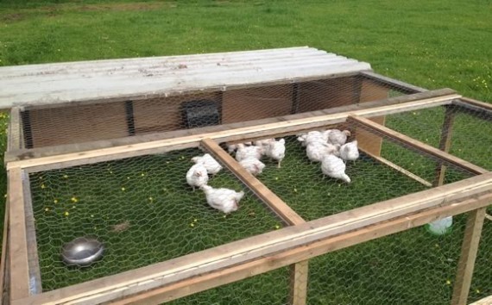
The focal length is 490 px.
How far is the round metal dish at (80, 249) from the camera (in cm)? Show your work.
Edge pixels: (61, 251), (103, 250)
Actual size ≈ 19.5 cm
Apparent size = √((103 - 61)² + (251 - 250)²) = 42 px
Distance = focal length × actual size / apparent size = 490 × 19.5 / 42 = 227.5 cm
